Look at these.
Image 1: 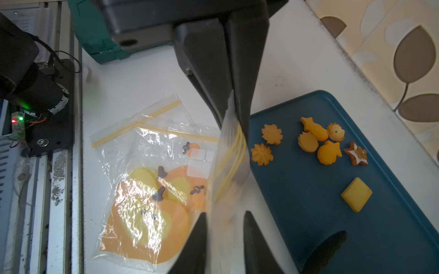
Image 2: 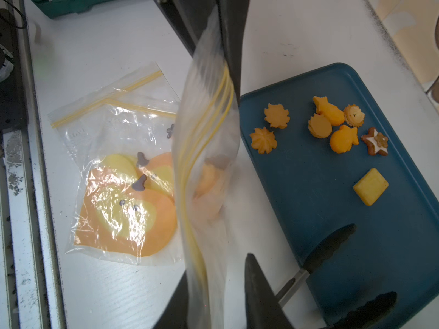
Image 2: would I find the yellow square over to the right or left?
right
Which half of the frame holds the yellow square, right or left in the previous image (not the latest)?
right
